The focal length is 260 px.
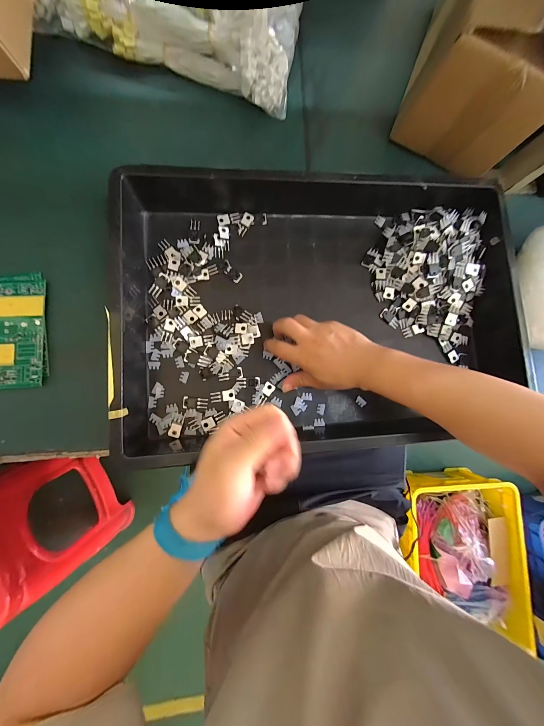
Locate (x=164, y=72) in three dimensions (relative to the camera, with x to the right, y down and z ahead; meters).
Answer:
(-0.182, -0.491, 0.430)

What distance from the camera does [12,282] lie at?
356mm

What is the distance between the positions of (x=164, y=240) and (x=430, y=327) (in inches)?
16.96

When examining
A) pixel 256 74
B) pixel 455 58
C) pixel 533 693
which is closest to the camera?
pixel 533 693

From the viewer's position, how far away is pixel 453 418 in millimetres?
303

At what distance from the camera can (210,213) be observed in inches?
15.68

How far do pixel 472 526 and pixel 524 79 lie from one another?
1.29 metres

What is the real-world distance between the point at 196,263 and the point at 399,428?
38.2 centimetres

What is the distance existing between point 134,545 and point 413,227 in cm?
54.8

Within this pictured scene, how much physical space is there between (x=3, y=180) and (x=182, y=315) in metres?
0.32

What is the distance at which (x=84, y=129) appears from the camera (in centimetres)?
38.5

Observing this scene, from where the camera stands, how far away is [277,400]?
15.25 inches

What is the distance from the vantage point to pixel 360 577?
29.4cm

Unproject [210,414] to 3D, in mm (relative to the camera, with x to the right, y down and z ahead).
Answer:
(-86, 72, 369)

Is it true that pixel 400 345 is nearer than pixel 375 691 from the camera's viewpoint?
No

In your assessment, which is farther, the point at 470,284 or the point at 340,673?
the point at 470,284

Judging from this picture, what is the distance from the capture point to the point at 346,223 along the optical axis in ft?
1.39

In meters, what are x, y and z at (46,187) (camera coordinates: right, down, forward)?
(-0.324, -0.252, 0.367)

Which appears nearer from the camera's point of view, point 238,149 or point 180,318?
point 180,318

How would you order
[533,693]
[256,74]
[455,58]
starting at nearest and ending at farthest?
[533,693]
[455,58]
[256,74]

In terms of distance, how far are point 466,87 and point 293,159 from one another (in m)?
0.25

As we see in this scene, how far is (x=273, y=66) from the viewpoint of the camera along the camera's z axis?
0.39 metres

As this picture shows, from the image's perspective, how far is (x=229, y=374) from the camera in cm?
37.8
